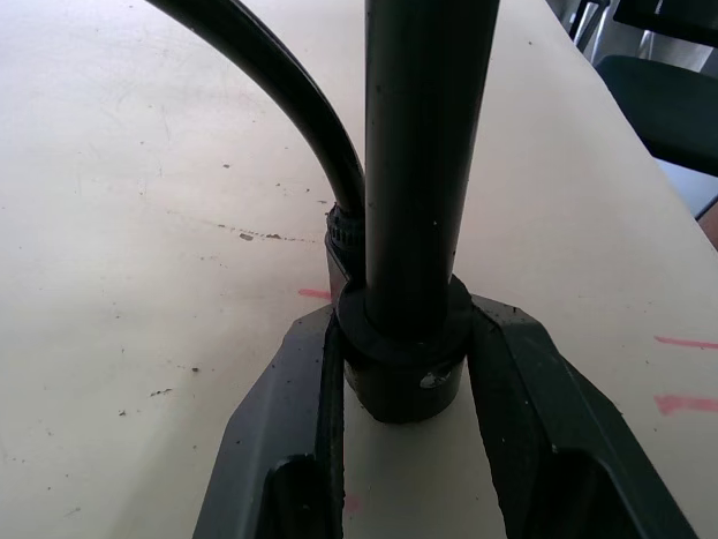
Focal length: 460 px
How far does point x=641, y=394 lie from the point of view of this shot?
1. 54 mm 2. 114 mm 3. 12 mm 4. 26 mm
2. 114 mm

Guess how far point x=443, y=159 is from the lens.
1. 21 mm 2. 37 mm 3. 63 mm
3. 63 mm

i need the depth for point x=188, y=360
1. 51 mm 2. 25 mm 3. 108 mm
3. 108 mm

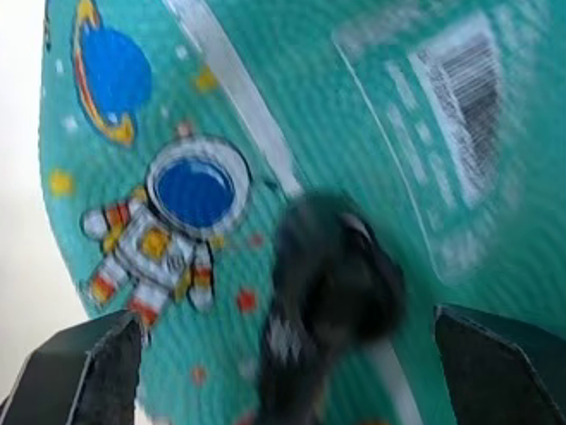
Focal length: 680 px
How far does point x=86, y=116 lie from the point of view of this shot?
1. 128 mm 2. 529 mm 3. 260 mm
1. 128 mm

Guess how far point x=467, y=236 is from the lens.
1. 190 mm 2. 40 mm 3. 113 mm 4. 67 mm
3. 113 mm

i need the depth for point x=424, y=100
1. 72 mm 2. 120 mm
2. 120 mm

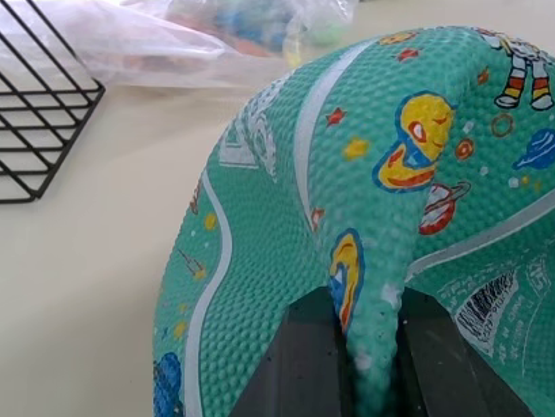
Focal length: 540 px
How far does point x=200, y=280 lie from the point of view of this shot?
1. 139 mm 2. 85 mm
1. 139 mm

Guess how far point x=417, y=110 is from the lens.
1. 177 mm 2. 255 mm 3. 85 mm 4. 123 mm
3. 85 mm

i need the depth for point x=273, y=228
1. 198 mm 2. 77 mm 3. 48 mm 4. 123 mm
4. 123 mm

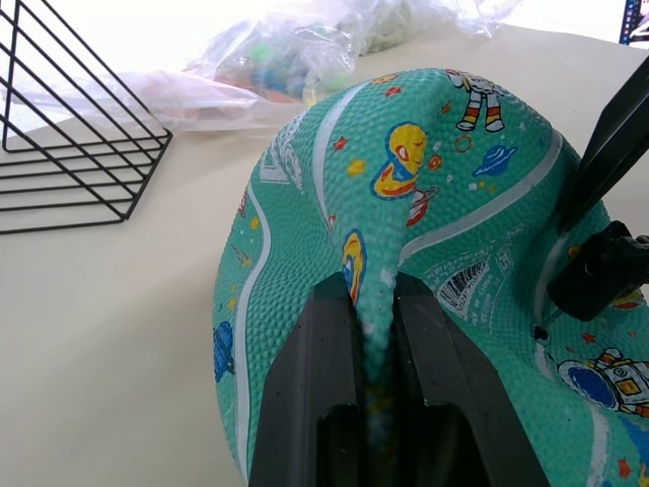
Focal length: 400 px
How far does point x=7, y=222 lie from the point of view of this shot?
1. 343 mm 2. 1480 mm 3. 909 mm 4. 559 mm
1. 343 mm

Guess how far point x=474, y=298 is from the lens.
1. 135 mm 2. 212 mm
1. 135 mm

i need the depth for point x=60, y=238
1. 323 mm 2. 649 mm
1. 323 mm

